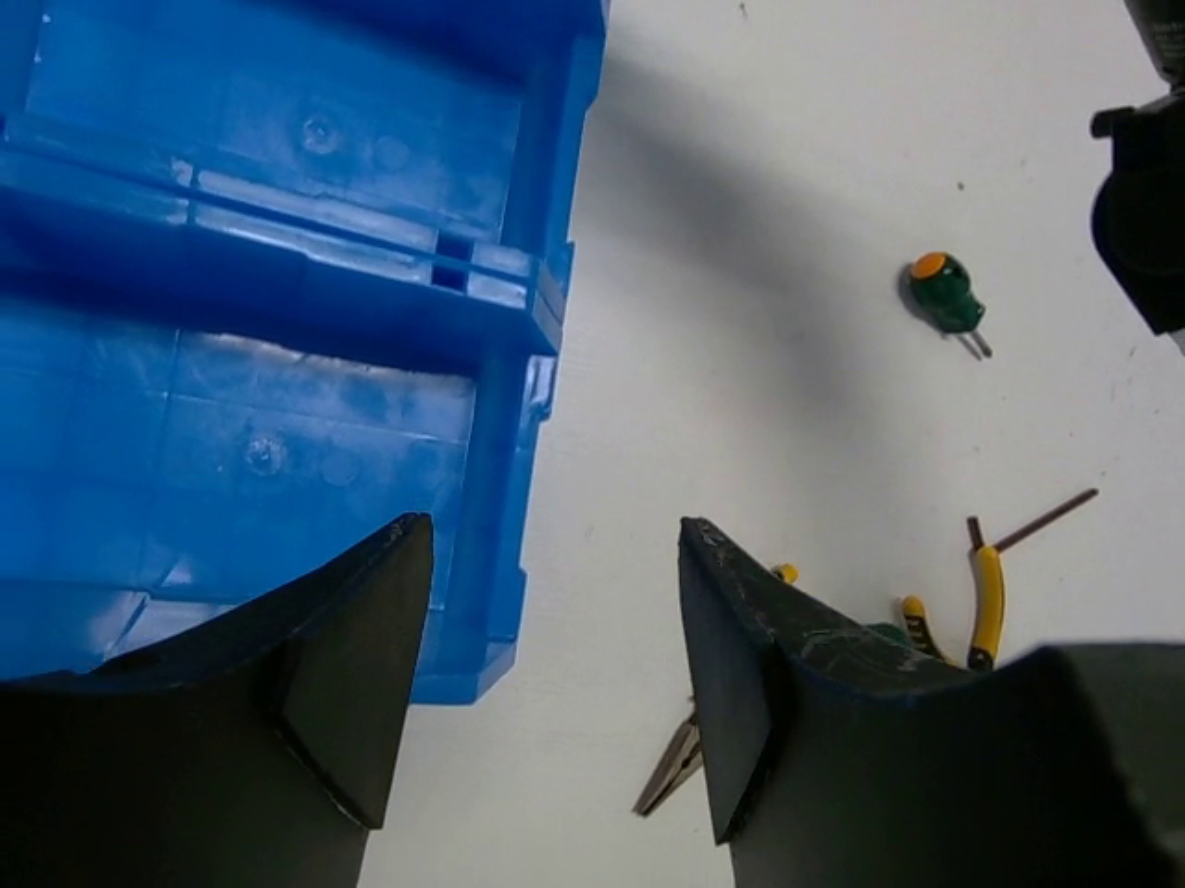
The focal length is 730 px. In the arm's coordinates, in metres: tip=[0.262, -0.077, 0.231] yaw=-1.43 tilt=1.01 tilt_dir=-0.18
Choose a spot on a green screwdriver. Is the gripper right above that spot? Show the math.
Green screwdriver: at (939, 282)
Going straight down, the gripper lands at: (364, 506)
Error right in the picture ≈ 0.354 m
Error up in the picture ≈ 0.145 m
Picture right, in the arm's axes = (cos(yaw), sin(yaw)) = (cos(-1.43), sin(-1.43)) = (0.140, -0.990)
Picture up, in the arm's axes = (-sin(yaw), cos(yaw)) = (0.990, 0.140)
Move = error right · picture right + error up · picture up = 0.354 · (0.140, -0.990) + 0.145 · (0.990, 0.140) = (0.193, -0.330) m
Goal = tip + move = (0.262, -0.077) + (0.193, -0.330) = (0.455, -0.407) m
Length of the move = √(0.193² + (-0.330)²) = 0.382 m
Lined up (within 0.02 m)? 0.382 ≥ 0.02, so no
